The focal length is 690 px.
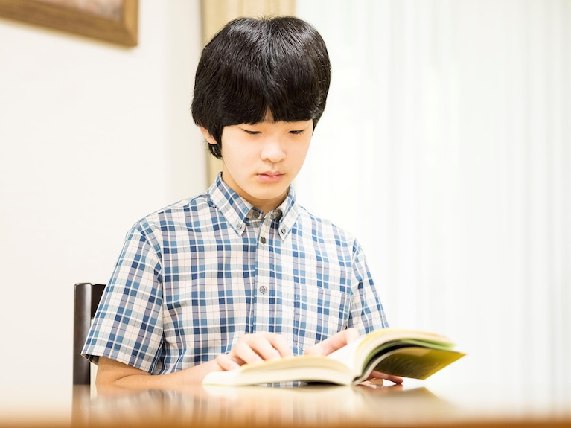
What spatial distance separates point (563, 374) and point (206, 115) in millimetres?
2511

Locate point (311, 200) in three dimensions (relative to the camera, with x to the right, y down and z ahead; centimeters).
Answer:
(9, -5, 250)

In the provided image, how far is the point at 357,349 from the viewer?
73cm

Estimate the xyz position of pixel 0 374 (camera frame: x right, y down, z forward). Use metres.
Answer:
(-0.71, 0.40, 1.71)

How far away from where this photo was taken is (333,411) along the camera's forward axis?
1.35 feet

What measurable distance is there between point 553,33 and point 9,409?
3.22 metres

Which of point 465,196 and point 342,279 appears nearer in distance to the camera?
point 342,279

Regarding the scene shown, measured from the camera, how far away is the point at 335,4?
8.54ft

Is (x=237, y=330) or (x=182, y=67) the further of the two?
(x=182, y=67)

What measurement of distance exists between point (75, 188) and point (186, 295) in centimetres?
89

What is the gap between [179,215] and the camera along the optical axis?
1.20 metres

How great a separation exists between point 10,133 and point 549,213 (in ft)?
7.60

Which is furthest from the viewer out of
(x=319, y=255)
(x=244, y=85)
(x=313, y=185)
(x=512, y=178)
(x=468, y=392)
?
(x=512, y=178)

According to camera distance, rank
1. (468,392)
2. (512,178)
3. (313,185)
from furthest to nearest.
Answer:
1. (512,178)
2. (313,185)
3. (468,392)

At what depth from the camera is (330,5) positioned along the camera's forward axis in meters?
2.59

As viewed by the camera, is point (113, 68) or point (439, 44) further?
point (439, 44)

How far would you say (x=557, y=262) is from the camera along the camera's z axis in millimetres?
3105

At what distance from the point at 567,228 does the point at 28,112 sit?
7.84 feet

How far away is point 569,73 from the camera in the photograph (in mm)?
3184

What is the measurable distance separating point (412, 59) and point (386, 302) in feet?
3.17

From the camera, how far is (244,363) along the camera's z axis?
0.84 meters

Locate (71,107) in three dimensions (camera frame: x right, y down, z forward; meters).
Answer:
(-0.59, -0.30, 1.90)

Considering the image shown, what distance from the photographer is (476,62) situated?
9.69ft
